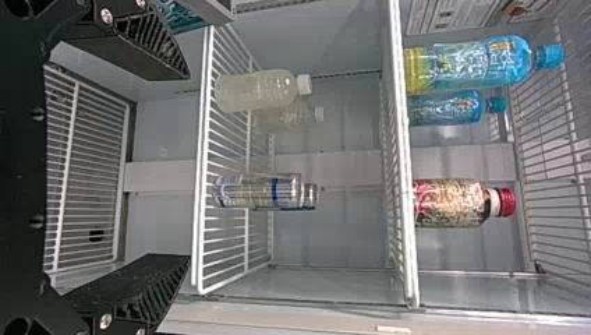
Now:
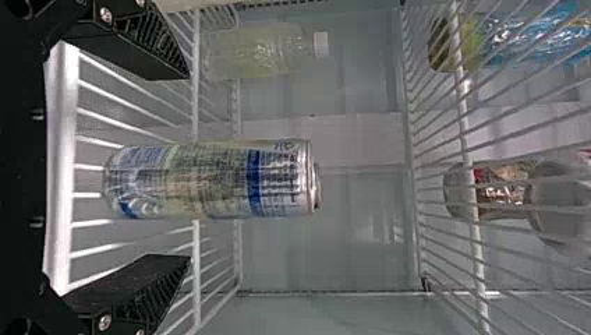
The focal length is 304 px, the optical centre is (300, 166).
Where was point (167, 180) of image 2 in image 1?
[239, 190]
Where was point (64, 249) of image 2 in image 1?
[202, 214]
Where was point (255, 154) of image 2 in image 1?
[275, 180]
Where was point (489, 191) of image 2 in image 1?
hidden
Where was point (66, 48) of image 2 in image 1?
[204, 138]
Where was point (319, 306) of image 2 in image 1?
[319, 273]
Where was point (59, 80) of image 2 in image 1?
[202, 151]
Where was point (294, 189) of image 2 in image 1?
[290, 194]
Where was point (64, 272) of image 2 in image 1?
[202, 223]
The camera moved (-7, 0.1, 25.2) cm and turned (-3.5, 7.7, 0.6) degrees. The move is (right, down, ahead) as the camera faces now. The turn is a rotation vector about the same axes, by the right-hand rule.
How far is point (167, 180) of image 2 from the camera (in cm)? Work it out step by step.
In image 1: (239, 190)
Lens distortion: small
With the camera's turn undone = (239, 190) rotated by (3.5, -7.7, -0.6) degrees = (195, 173)
Disparity in x = 195 − 167 = 28 px
Pixels from centre = 195 − 300 = -105 px
Depth = (focal length × move right − pixels from centre × move ahead) / disparity = (304 × (-7) − (-105) × 25.2) / 28 = (-2128 − (-2646)) / 28 = 518 / 28 = 18.5 cm
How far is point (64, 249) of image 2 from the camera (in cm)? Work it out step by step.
In image 1: (202, 214)
Lens distortion: small
With the camera's turn undone = (202, 214) rotated by (3.5, -7.7, -0.6) degrees = (156, 198)
Disparity in x = 156 − 64 = 92 px
Pixels from centre = 156 − 300 = -144 px
Depth = (focal length × move right − pixels from centre × move ahead) / disparity = (304 × (-7) − (-144) × 25.2) / 92 = (-2128 − (-3628.8)) / 92 = 1500.8 / 92 = 16.3 cm
